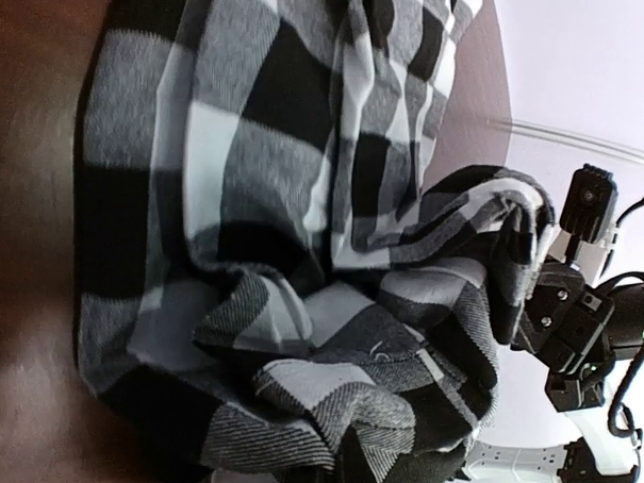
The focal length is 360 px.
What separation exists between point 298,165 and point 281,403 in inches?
3.29

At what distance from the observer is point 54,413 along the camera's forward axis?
84mm

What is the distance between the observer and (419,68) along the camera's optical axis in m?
0.186

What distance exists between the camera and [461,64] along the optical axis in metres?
0.319

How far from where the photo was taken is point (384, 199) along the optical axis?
180 millimetres

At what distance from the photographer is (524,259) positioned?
0.140 meters

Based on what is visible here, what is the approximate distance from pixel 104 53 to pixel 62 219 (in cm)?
4.6

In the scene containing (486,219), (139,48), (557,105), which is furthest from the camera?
(557,105)

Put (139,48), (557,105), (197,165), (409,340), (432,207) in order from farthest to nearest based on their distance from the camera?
(557,105) > (432,207) > (409,340) > (197,165) > (139,48)

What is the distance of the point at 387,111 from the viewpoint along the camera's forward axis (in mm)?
165

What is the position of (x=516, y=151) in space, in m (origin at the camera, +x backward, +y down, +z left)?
(-0.820, -0.238, -0.505)

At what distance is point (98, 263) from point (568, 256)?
29.0cm

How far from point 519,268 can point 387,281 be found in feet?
0.197

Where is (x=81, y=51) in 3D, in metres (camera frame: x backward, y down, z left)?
(-0.070, -0.050, 0.063)

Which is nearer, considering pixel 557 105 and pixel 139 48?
pixel 139 48

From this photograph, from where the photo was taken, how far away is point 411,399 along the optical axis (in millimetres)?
111

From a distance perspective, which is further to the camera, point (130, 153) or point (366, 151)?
point (366, 151)

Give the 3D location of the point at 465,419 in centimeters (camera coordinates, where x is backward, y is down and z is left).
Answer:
(-11.5, 6.6, -5.4)

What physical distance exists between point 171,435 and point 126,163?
76 mm

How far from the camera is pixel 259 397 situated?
0.290ft

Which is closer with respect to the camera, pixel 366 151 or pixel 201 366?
pixel 201 366

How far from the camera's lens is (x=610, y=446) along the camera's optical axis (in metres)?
0.286

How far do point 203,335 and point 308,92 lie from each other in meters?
0.093
